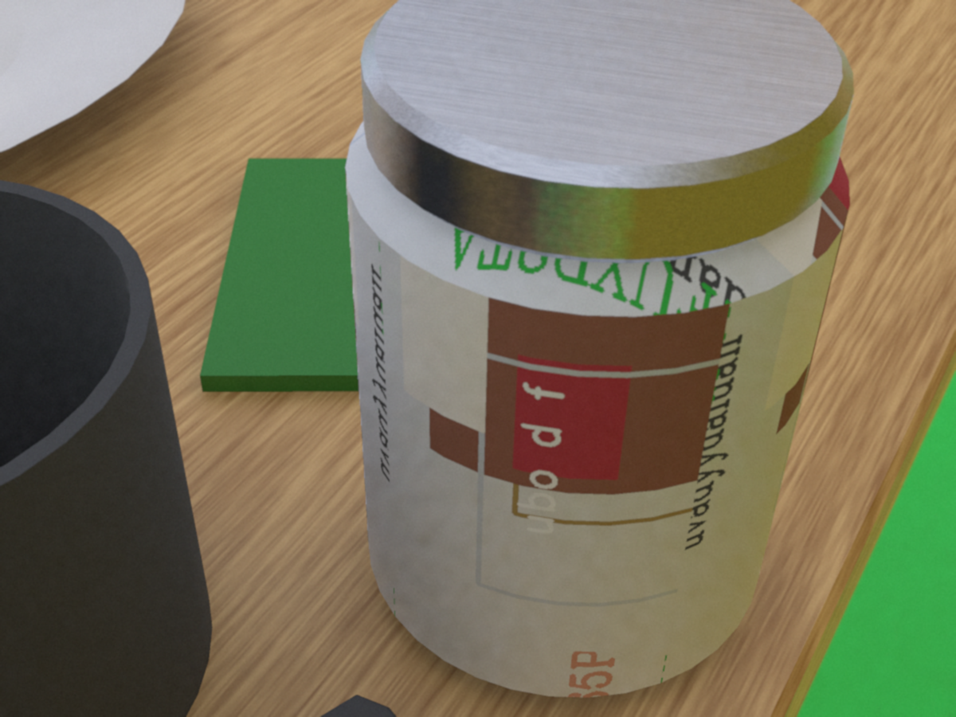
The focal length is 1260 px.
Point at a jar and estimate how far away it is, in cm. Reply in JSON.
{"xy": [587, 319], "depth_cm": 16.7}
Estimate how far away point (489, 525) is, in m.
0.198
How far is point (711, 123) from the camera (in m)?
0.166
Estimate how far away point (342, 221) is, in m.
0.336
